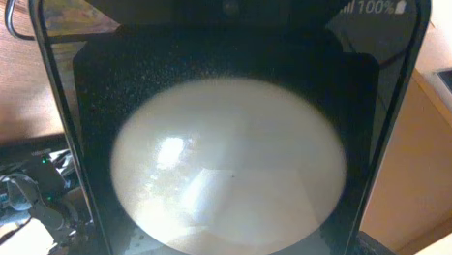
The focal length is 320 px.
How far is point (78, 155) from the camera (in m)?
0.07
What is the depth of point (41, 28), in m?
0.06
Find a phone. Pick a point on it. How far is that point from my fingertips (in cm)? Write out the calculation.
Where the fingertips would meet: pixel (229, 245), depth: about 9.5 cm
Phone: pixel (228, 70), depth: about 6.5 cm
Forward = object depth - fingertip depth = 6.5 - 9.5 = -3.0 cm
Right of the fingertips: about 0.0 cm
Down from the fingertips: about -4.7 cm
Total distance = sqrt(forward^2 + right^2 + down^2) = sqrt((-3.0)^2 + 0.0^2 + (-4.7)^2) = 5.6 cm
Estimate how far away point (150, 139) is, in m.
0.07
